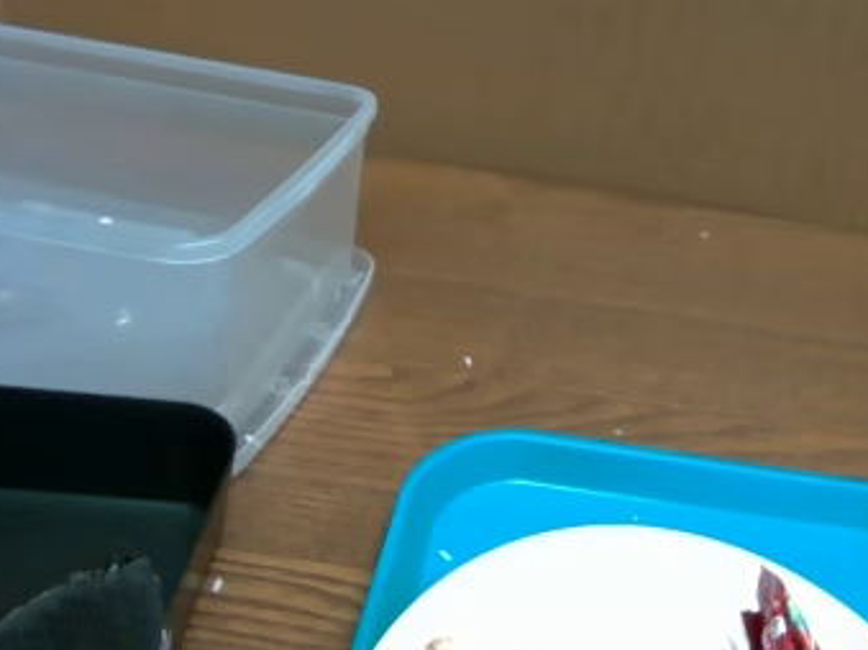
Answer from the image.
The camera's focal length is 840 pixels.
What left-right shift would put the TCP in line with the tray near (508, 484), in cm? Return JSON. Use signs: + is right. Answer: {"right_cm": -2.0}
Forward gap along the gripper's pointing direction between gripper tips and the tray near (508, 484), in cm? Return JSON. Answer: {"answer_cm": 19.8}
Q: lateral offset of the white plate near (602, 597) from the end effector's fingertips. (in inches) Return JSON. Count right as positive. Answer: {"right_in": 0.6}
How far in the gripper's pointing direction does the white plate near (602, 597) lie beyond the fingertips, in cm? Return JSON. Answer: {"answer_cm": 14.2}
